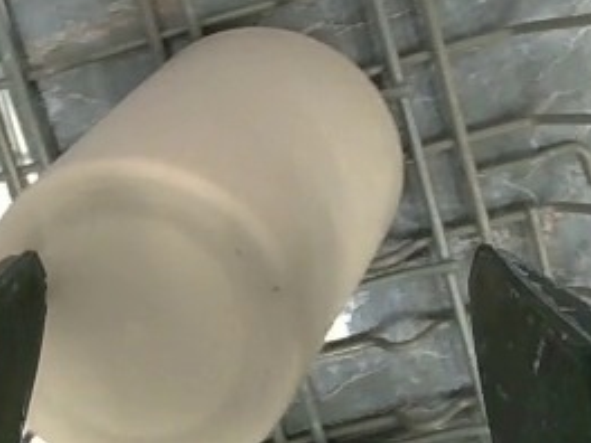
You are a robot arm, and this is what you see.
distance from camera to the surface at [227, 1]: 27.1 centimeters.
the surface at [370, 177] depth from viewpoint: 22.0 centimeters.
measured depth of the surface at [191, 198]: 14.3 centimeters.
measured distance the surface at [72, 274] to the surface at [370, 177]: 9.2 centimeters.
